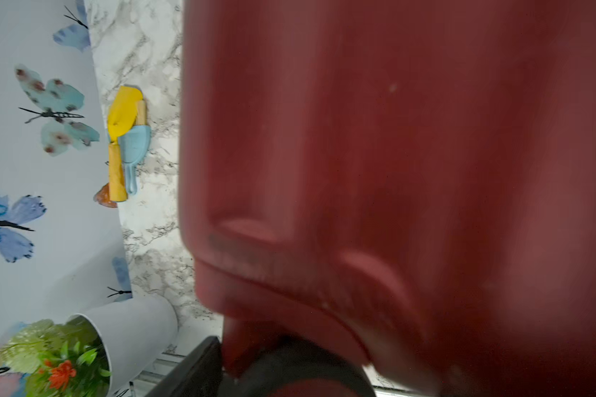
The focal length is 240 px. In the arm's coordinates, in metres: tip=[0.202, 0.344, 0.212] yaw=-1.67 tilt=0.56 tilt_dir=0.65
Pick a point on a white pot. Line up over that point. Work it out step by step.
White pot: pixel (140, 334)
Where the gripper would land: (388, 249)
Error right in the picture ≈ -0.363 m
Error up in the picture ≈ -0.144 m
Picture right, in the arm's axes = (cos(yaw), sin(yaw)) = (cos(-1.67), sin(-1.67)) = (-0.099, -0.995)
Picture up, in the arm's axes = (-sin(yaw), cos(yaw)) = (0.995, -0.099)
Move = error right · picture right + error up · picture up = -0.363 · (-0.099, -0.995) + (-0.144) · (0.995, -0.099) = (-0.107, 0.375) m
New position = tip + move = (0.202, 0.344) + (-0.107, 0.375) = (0.095, 0.719) m
Length of the move = √((-0.107)² + 0.375²) = 0.390 m
Lined up before the move (within 0.02 m)? 0.390 ≥ 0.02, so no
